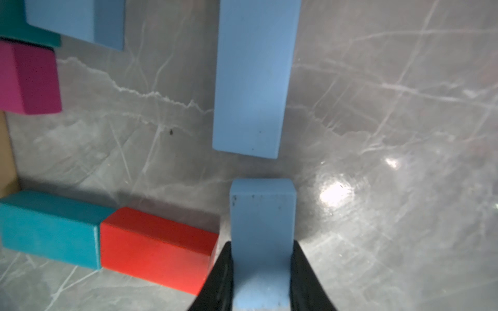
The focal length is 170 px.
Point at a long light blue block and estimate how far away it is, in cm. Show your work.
Location: (258, 24)
Endpoints: (216, 74), (288, 79)
Size in the image = √((288 − 216)² + (79 − 74)²) = 72 px
Real size ≈ 2.9 cm
Depth = focal length × real size ÷ size in the image = 170 × 2.9 ÷ 72 = 6.8 cm
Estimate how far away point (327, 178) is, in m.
0.09
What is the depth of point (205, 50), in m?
0.08
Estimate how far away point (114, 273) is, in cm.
12.0
